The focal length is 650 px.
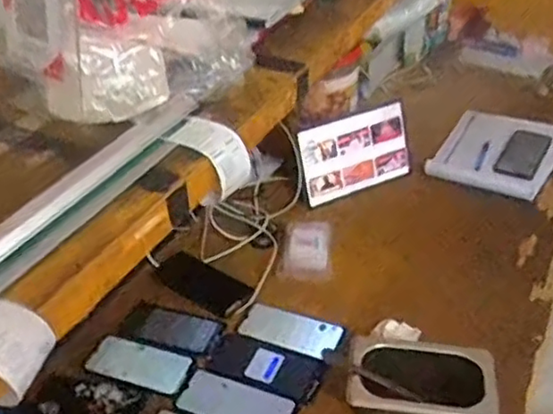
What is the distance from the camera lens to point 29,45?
0.735 metres

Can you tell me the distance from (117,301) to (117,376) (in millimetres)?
151

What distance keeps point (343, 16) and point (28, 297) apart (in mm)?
707

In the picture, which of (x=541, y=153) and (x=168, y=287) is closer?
(x=168, y=287)

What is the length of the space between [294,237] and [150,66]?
50.9cm

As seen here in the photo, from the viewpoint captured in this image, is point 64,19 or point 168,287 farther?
point 168,287

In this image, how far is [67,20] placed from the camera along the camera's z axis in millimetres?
695

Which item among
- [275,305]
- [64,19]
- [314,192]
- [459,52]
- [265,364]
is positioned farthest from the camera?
[459,52]

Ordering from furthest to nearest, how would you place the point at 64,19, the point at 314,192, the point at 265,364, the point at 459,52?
the point at 459,52 > the point at 314,192 > the point at 265,364 > the point at 64,19

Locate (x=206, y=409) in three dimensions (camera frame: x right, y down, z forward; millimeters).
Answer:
(-97, 282, 904)

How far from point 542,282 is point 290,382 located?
0.463 meters

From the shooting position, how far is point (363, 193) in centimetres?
133.1

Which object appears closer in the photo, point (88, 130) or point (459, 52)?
point (88, 130)

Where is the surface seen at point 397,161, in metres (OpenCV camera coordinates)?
(0.247, -0.093, 1.349)

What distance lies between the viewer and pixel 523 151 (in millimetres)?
1390

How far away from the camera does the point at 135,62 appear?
29.12 inches

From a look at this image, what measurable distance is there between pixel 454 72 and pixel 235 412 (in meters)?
1.123

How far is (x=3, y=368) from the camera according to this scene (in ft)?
1.625

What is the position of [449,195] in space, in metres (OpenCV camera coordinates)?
(0.361, -0.023, 1.374)

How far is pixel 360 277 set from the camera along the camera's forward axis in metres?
1.130

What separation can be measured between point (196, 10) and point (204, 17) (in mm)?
13

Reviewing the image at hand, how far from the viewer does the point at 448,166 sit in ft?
4.475

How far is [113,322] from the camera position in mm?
1030
